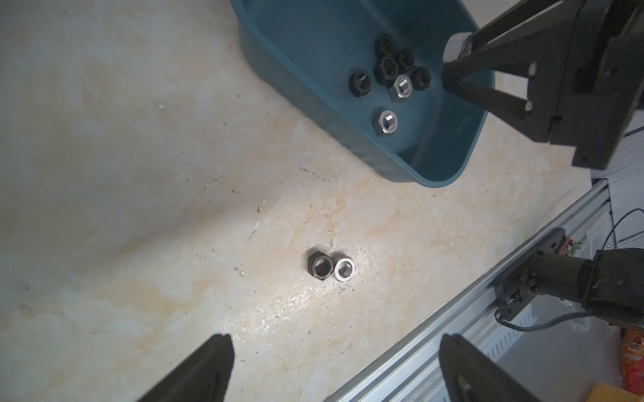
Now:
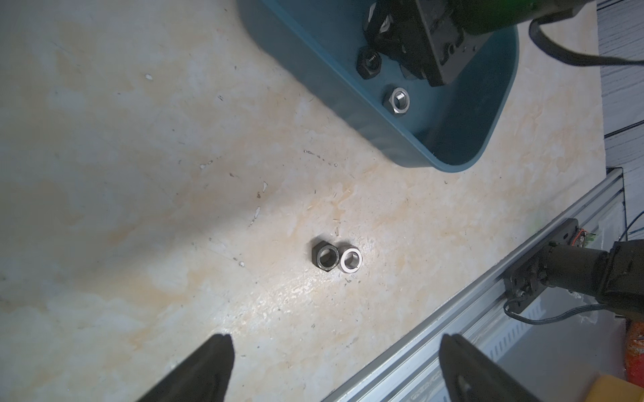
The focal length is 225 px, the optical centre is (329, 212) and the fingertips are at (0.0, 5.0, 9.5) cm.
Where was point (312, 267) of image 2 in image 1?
[308, 276]
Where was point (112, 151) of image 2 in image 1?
[126, 171]
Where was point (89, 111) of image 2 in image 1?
[107, 137]
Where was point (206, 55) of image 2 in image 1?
[212, 85]
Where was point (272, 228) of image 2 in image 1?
[270, 240]
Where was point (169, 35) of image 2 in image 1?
[180, 69]
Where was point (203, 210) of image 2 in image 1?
[207, 224]
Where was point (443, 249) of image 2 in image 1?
[433, 258]
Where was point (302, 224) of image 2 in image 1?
[299, 236]
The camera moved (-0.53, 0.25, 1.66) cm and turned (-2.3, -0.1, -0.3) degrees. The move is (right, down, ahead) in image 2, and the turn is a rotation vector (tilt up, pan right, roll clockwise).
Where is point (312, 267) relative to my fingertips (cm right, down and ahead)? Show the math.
Same point in image 1: (308, 276)
Lens distortion: small
Without the rotation = (308, 276) rotated by (2.3, 0.1, 0.3) degrees = (308, 266)
Disparity in x = 308 - 312 = -4 px, too small to triangulate
Depth ≈ 21.6 cm
Right of the camera ≈ -1.7 cm
Down from the camera ≈ 4.9 cm
From the fingertips = (right, down, depth) - fingertips = (-1.7, 4.9, 21.6) - (0.0, 5.0, 9.5) = (-1.7, -0.1, 12.1) cm
If I closed now, would that point be between the fingertips? no
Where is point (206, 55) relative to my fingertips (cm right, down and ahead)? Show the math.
Same point in image 1: (212, 85)
Lens distortion: small
Without the rotation = (212, 85) rotated by (2.3, 0.1, 0.3) degrees = (210, 72)
Disparity in y = 72 - 55 = 17 px
Pixels from centre = 72 - 212 = -140 px
Depth = (focal length · move down - pixels from centre · move ahead) / disparity = (225 · 0.25 - (-140) · 1.66) / 17 = (56.25 - (-232.4)) / 17 = 288.65 / 17 = 17.0 cm
Right of the camera ≈ -9.4 cm
Down from the camera ≈ -11.2 cm
From the fingertips = (right, down, depth) - fingertips = (-9.4, -11.2, 17.0) - (0.0, 5.0, 9.5) = (-9.4, -16.2, 7.5) cm
If I closed now, would that point be between the fingertips? no
